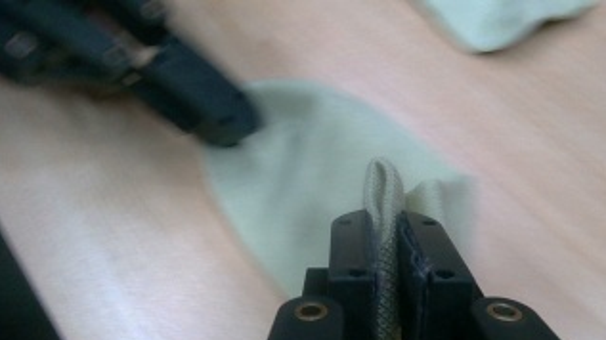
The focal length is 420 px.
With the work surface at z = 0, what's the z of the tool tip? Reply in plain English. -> The fingertips are 3.1 cm off the work surface.
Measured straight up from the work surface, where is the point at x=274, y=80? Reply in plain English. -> Relative to the work surface, the height of the point at x=274, y=80 is 0.0 cm.
